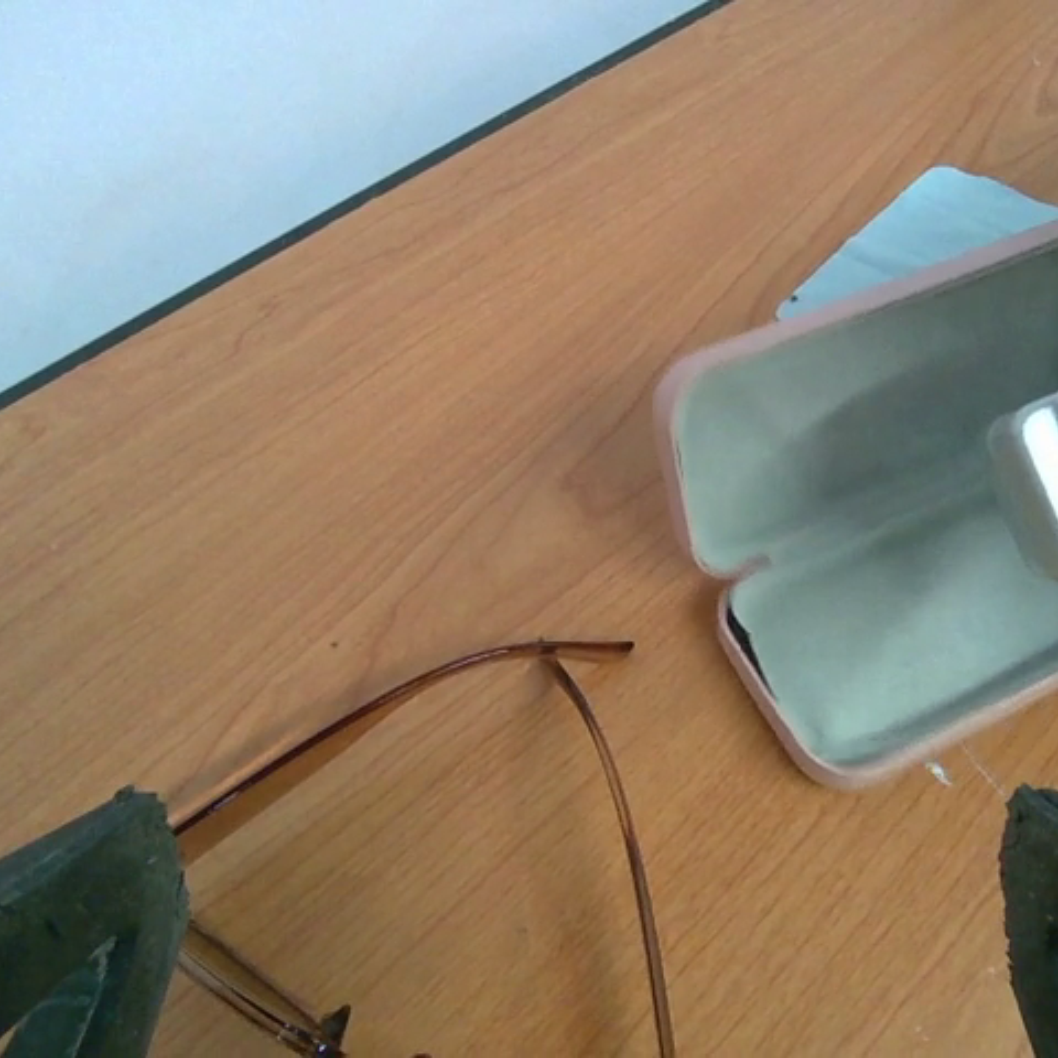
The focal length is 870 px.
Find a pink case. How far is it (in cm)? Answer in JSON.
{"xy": [1019, 314], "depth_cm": 25.7}
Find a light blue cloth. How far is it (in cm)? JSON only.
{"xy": [951, 210], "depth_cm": 38.5}
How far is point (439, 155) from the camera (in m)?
0.438
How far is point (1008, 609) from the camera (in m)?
0.268
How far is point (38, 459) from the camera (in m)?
0.327
